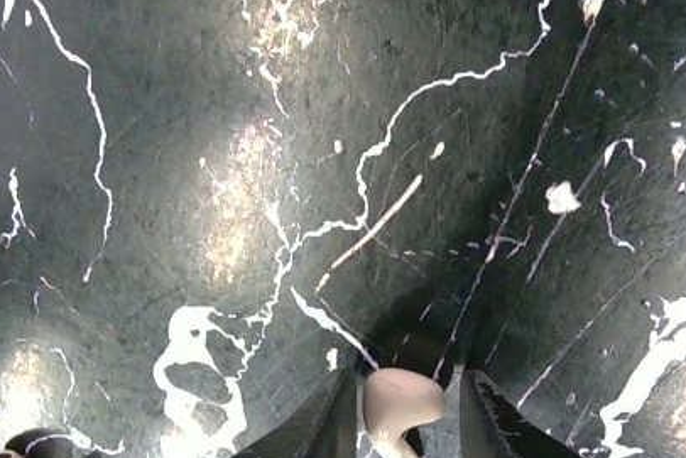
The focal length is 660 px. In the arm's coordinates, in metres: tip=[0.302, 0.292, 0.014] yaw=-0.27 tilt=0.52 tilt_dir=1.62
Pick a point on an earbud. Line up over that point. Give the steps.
Earbud: at (401, 399)
Spot straight below the gripper: (402, 384)
Offset right in the image: about 0.001 m
Offset up in the image: about -0.002 m
Image right, in the arm's axes = (cos(yaw), sin(yaw)) = (cos(-0.27), sin(-0.27)) = (0.964, -0.267)
Image up, in the arm's axes = (-sin(yaw), cos(yaw)) = (0.267, 0.964)
Move = offset right * image right + offset up * image up = 0.001 * (0.964, -0.267) + (-0.002) * (0.267, 0.964) = (0.000, -0.002) m
New position = tip + move = (0.302, 0.292) + (0.000, -0.002) = (0.302, 0.290) m
Distance to move = sqrt(0.000^2 + (-0.002)^2) = 0.002 m
Lined up before the move (within 0.02 m)? 0.002 < 0.02, so yes
